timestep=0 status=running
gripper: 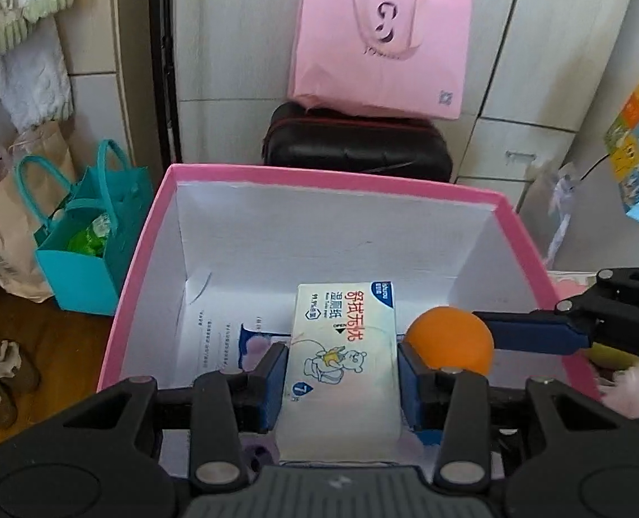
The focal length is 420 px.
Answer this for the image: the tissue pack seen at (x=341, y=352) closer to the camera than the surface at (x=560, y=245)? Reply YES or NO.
YES
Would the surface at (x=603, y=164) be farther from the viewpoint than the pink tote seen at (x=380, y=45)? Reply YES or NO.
YES
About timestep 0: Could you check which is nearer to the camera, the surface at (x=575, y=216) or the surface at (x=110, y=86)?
The surface at (x=110, y=86) is in front.
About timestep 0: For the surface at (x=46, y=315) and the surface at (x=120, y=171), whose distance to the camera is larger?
The surface at (x=46, y=315) is deeper.
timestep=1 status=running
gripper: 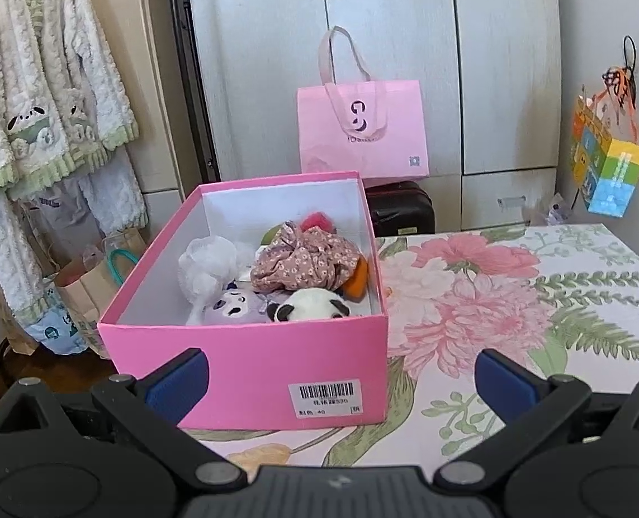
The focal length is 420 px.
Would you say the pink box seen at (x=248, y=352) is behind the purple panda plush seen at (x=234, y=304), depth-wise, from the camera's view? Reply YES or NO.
NO
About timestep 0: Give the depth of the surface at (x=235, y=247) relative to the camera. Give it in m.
0.269m or so.
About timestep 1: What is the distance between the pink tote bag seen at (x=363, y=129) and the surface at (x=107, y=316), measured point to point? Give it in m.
Looks like 0.857m.
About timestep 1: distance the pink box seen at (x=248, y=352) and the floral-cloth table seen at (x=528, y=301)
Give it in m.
About 0.313m apart.
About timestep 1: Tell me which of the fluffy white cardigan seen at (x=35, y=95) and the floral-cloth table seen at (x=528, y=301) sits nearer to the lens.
Looks like the floral-cloth table.
